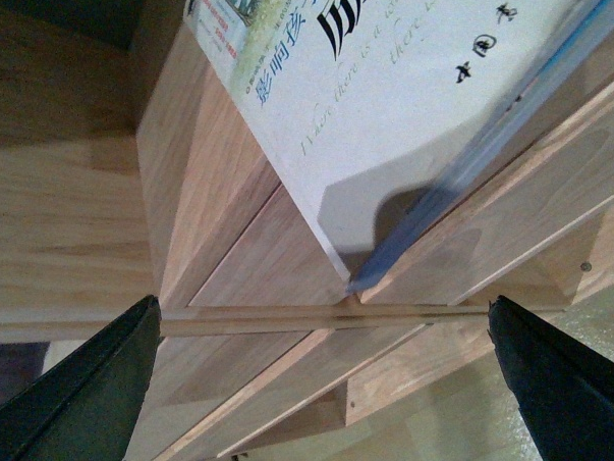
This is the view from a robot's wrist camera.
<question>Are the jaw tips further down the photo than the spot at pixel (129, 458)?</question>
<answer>No.</answer>
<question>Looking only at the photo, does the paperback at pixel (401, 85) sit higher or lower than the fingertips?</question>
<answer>In the photo, the paperback at pixel (401, 85) appears higher than the fingertips.</answer>
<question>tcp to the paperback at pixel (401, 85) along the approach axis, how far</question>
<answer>Estimated 0.030 meters.</answer>
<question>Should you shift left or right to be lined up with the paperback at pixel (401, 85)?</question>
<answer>right</answer>
